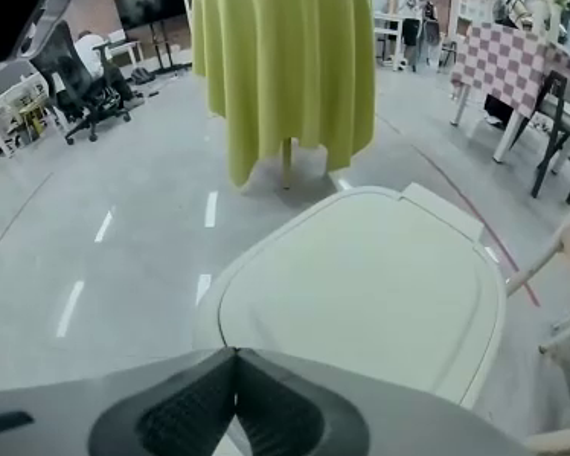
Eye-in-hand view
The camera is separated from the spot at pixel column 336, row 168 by 88 cm.
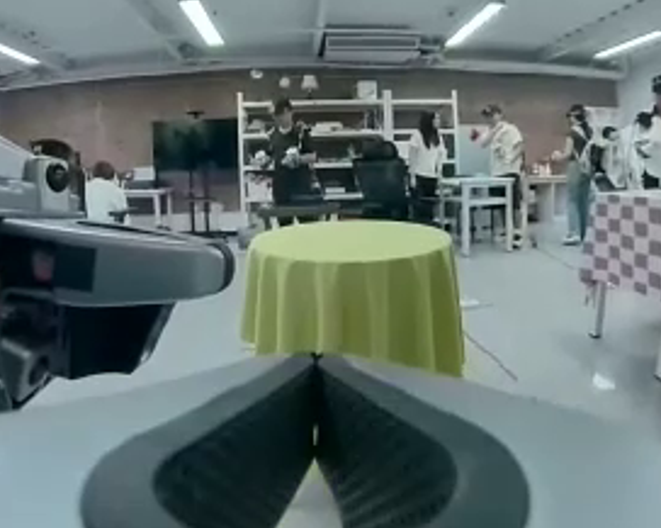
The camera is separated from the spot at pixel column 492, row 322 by 211 cm.
